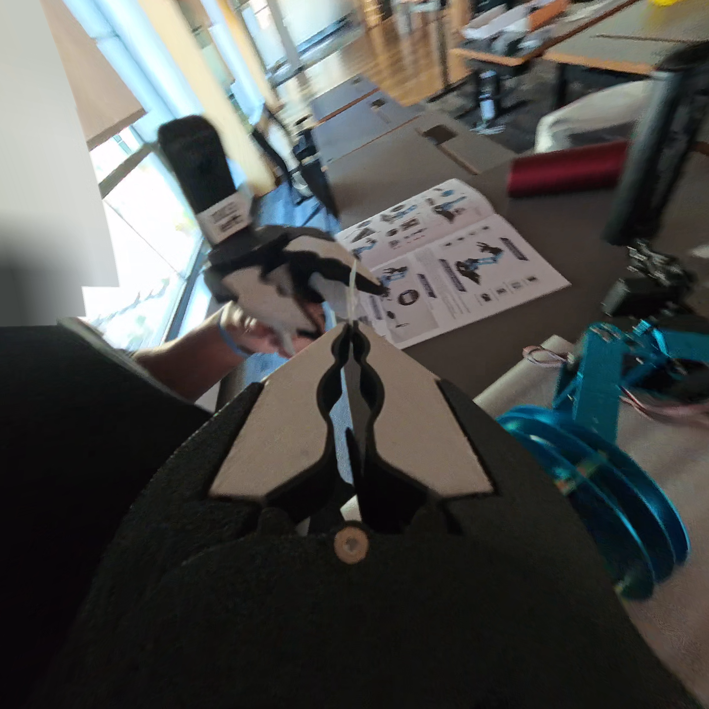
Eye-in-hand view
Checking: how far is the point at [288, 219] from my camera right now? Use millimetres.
3569 millimetres
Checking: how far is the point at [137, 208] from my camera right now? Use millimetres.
2475 millimetres
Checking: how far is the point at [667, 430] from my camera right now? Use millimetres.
255 millimetres
